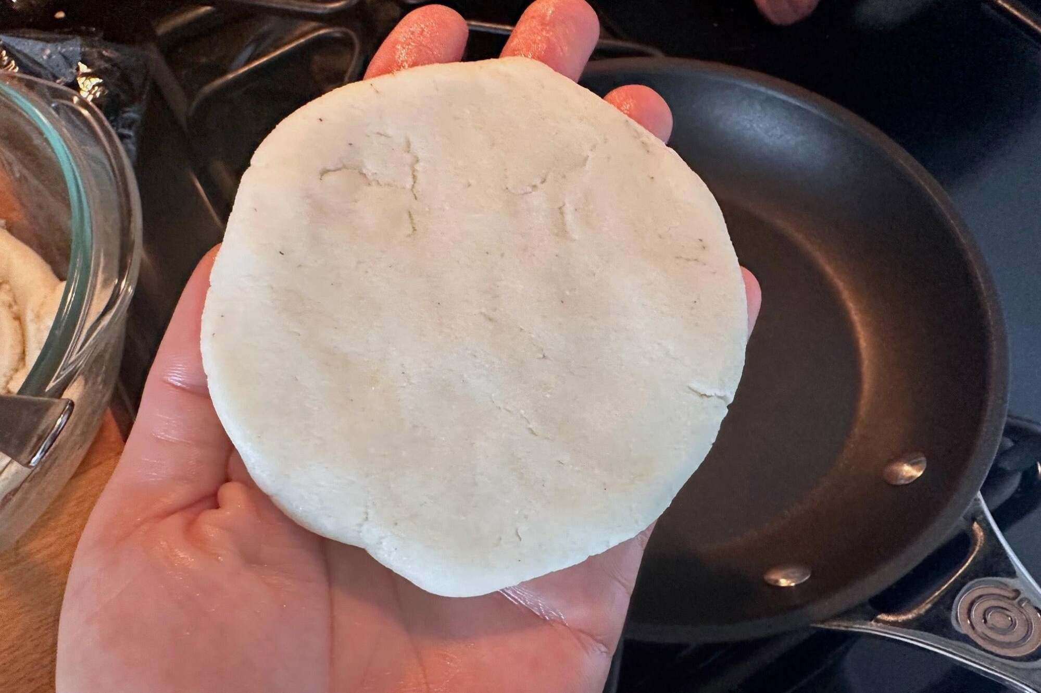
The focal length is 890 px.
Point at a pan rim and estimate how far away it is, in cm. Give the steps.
Location: (994, 353)
Endpoints: (828, 99), (886, 586)
Apparent size = √((886 - 828)² + (586 - 99)²) = 490 px
Actual size ≈ 21.5 cm
Depth = focal length · actual size / apparent size = 890 · 21.5 / 490 = 39.1 cm
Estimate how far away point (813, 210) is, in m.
0.465
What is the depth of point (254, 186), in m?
0.272
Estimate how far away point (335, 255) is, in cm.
27.2
